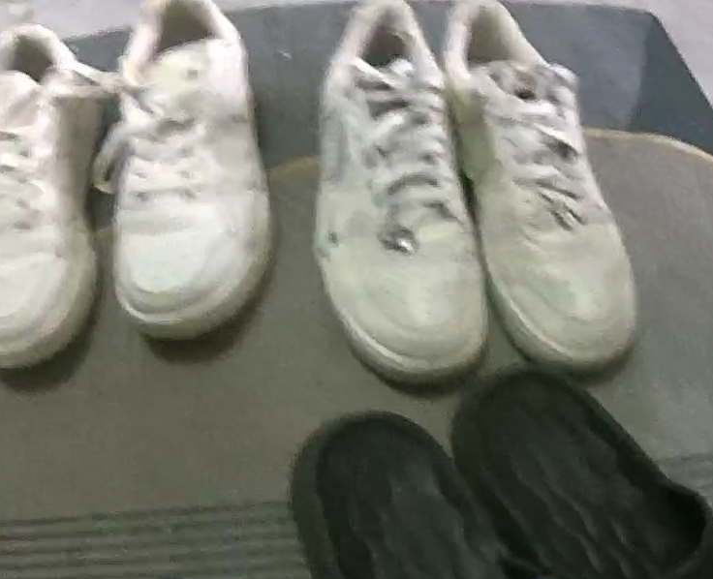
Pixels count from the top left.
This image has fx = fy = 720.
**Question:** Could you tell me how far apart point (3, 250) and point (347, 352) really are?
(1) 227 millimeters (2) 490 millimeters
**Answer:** 1

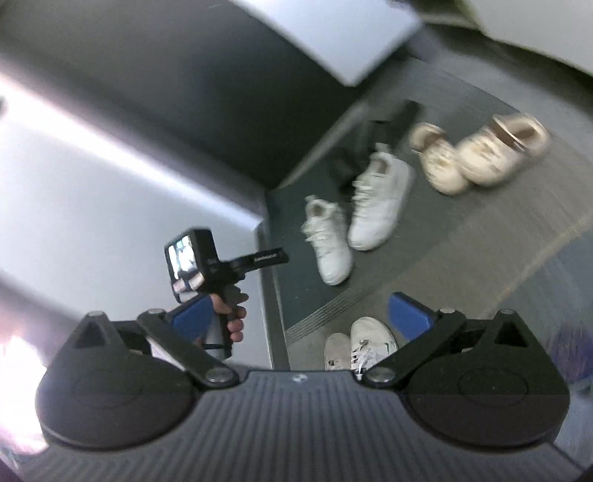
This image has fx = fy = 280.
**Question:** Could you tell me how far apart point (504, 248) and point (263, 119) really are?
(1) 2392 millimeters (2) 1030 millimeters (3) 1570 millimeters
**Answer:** 2

